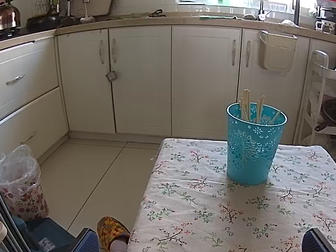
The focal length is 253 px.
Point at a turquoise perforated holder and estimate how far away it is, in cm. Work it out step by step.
Pixel: (255, 144)
Edges: (227, 143), (276, 146)
Apparent span = sqrt((276 - 227)^2 + (146 - 143)^2) = 49 px
Real span: about 10.6 cm
Depth = focal length * real span / apparent span = 253 * 10.6 / 49 = 54.7 cm
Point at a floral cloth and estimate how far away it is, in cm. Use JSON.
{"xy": [242, 247], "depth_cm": 41.2}
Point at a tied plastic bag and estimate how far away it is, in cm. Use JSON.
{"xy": [19, 180], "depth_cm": 79.8}
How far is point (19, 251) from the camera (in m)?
0.537
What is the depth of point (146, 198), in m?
0.508
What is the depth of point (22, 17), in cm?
134.2
